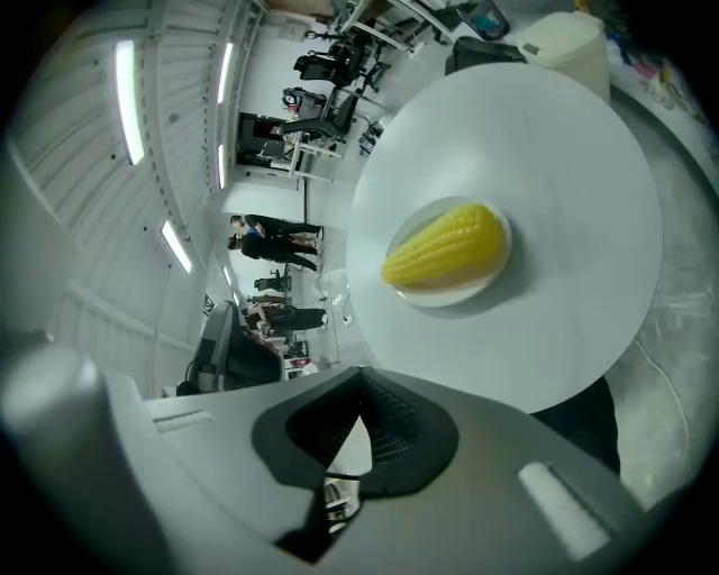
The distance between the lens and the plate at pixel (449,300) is 17.2 centimetres.
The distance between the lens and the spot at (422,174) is 20.4 centimetres.
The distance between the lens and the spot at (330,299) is 231.0 centimetres.
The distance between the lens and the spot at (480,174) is 13.7 centimetres.
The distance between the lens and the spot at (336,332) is 211.4 centimetres.
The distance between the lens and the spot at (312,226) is 270.1 centimetres.
